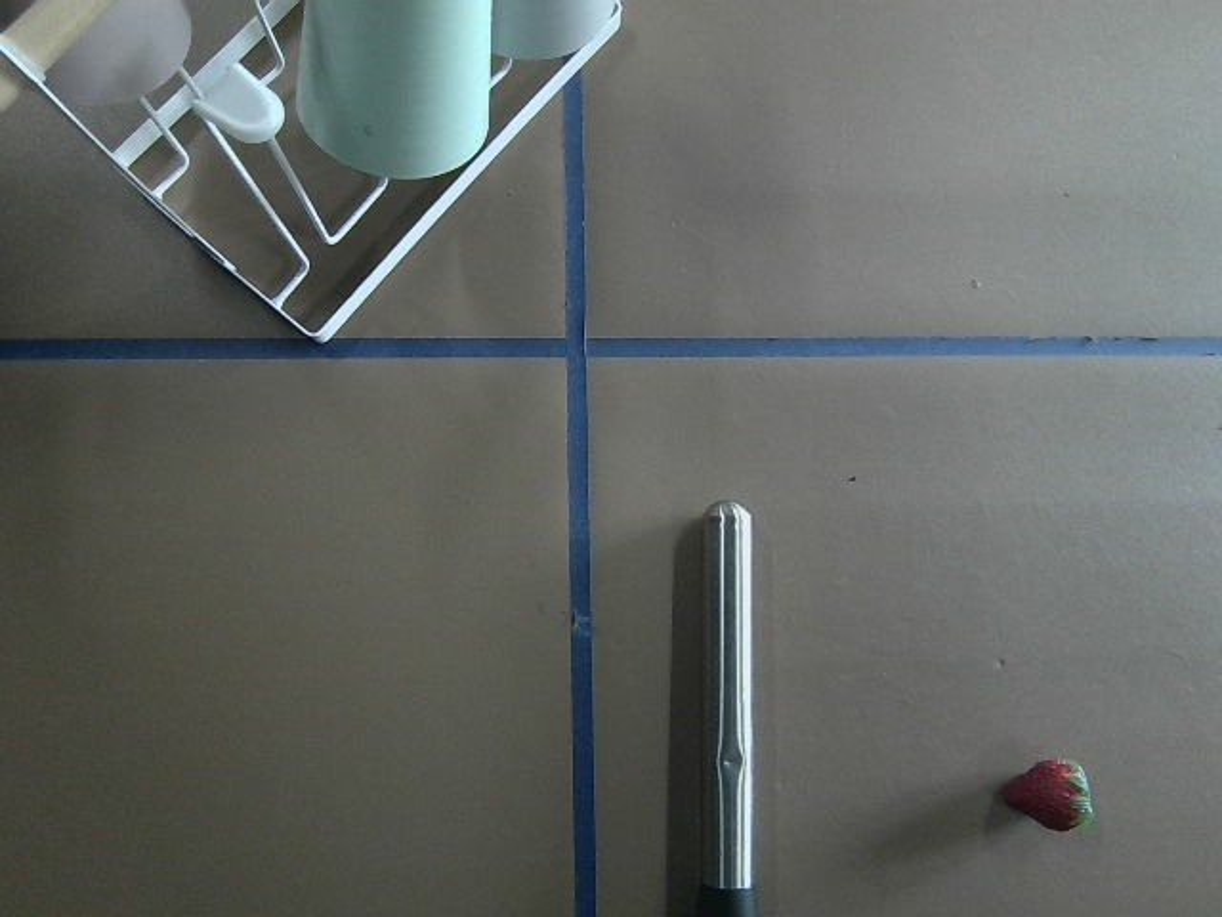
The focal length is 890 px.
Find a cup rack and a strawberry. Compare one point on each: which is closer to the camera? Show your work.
Cup rack: at (222, 104), depth ≈ 27.8 cm
Strawberry: at (1051, 793), depth ≈ 40.5 cm
Depths: 27.8 < 40.5
Closer to the camera: cup rack
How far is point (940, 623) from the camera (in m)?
0.43
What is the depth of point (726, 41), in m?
0.46
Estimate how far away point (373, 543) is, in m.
0.42
